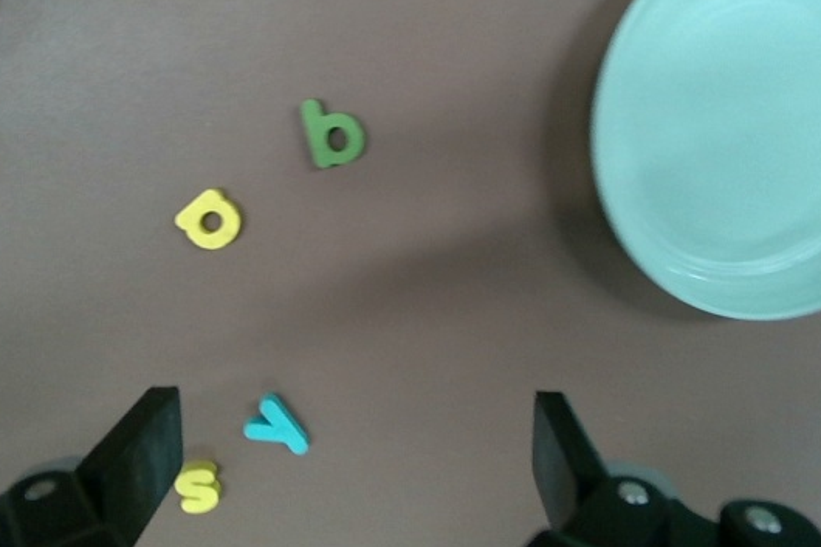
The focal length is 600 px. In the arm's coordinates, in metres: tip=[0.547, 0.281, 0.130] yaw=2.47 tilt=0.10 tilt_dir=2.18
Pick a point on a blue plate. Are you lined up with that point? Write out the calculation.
Blue plate: at (744, 113)
Where the gripper would land: (350, 267)
Offset right in the image ≈ 0.200 m
Offset up in the image ≈ 0.075 m
Image right, in the arm's axes = (cos(yaw), sin(yaw)) = (cos(2.47), sin(2.47)) = (-0.783, 0.622)
Image up, in the arm's axes = (-sin(yaw), cos(yaw)) = (-0.622, -0.783)
Move = offset right × image right + offset up × image up = 0.200 × (-0.783, 0.622) + 0.075 × (-0.622, -0.783) = (-0.203, 0.066) m
New position = tip + move = (0.547, 0.281) + (-0.203, 0.066) = (0.344, 0.347) m
Length of the move = √((-0.203)² + 0.066²) = 0.213 m
Lined up (within 0.02 m)? 0.213 ≥ 0.02, so no
